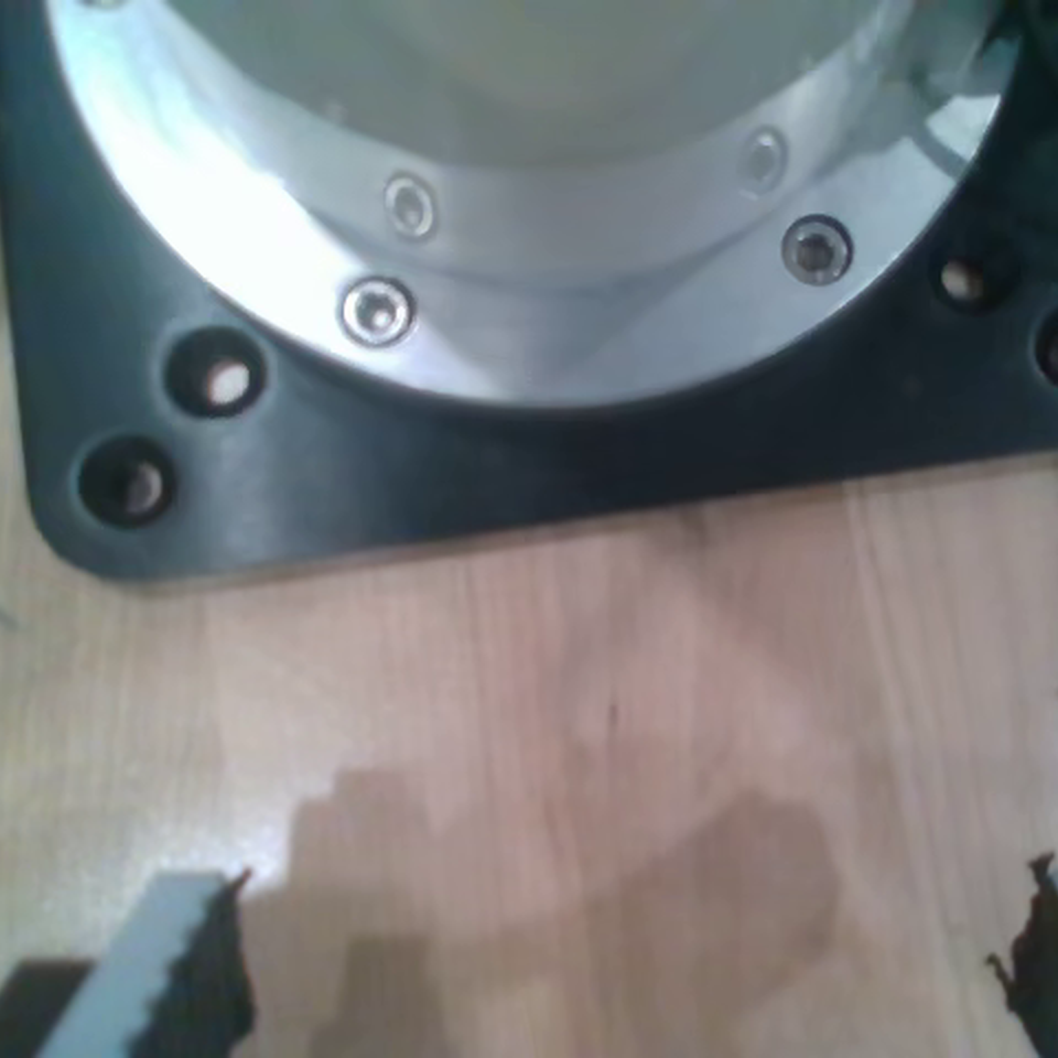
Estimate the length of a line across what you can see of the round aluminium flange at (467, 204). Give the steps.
Real size: about 9.6 cm
Edges: (135, 204), (944, 204)
Size in the image = 944 - 135 = 809 px
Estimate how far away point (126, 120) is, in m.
0.16
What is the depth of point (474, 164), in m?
0.10
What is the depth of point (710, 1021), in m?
0.17
